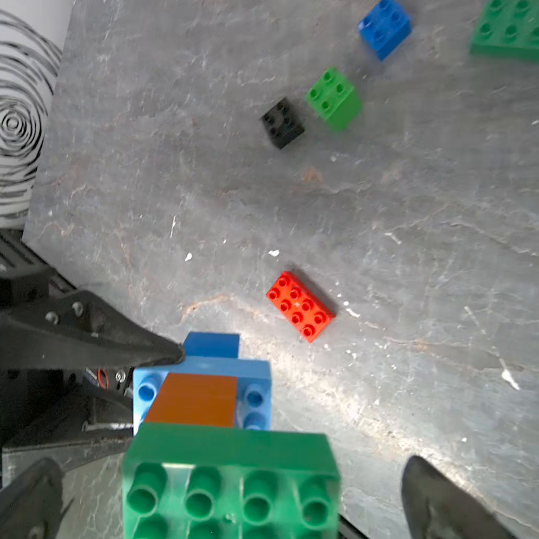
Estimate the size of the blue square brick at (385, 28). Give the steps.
Physical span ≈ 3.5 cm
Edges: (369, 12), (399, 42)
Apparent span = sqrt((399 - 369)^2 + (42 - 12)^2) = 42 px
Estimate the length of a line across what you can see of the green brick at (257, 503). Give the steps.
Physical span ≈ 6.0 cm
Edges: (122, 494), (338, 509)
Apparent span = sqrt((338 - 122)^2 + (509 - 494)^2) = 217 px
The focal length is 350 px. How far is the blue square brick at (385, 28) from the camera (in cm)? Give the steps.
Distance = focal length * physical span / apparent span = 350 * 3.5 / 42 = 29.2 cm
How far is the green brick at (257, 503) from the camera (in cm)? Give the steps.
Distance = focal length * physical span / apparent span = 350 * 6.0 / 217 = 9.7 cm
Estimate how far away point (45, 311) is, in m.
0.173
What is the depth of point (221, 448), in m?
0.106
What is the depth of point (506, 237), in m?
0.271
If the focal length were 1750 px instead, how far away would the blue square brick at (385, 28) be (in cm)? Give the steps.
Distance = focal length * physical span / apparent span = 1750 * 3.5 / 42 = 145.8 cm
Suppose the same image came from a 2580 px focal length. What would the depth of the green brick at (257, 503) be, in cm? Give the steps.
Distance = focal length * physical span / apparent span = 2580 * 6.0 / 217 = 71.3 cm
